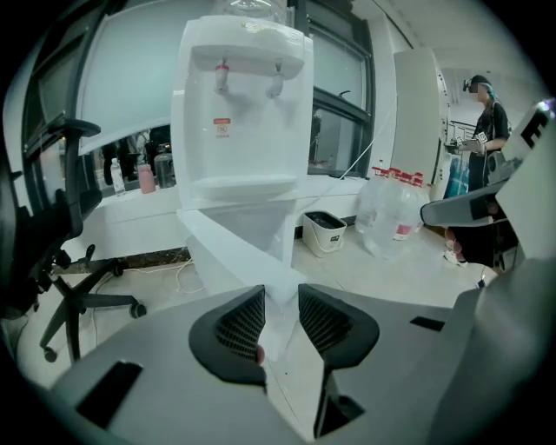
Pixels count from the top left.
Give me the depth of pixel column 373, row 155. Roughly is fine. 107 centimetres
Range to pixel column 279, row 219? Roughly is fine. 41 centimetres
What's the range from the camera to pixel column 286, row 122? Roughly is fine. 26 centimetres
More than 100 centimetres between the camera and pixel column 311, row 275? nope
